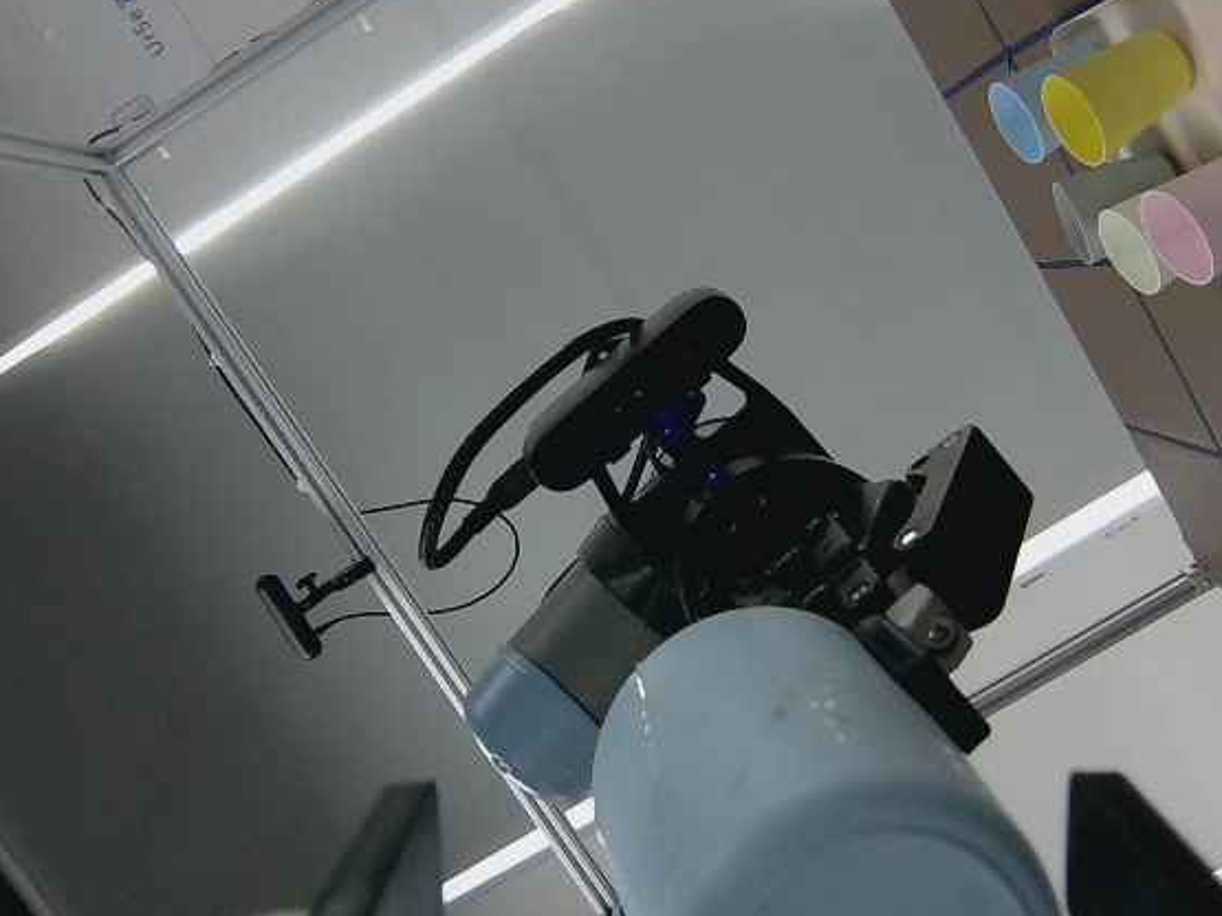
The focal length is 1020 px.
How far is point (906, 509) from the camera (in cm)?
27.2
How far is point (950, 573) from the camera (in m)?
0.24
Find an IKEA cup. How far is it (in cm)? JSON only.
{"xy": [1102, 100], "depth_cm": 73.6}
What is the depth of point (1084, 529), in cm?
252.3
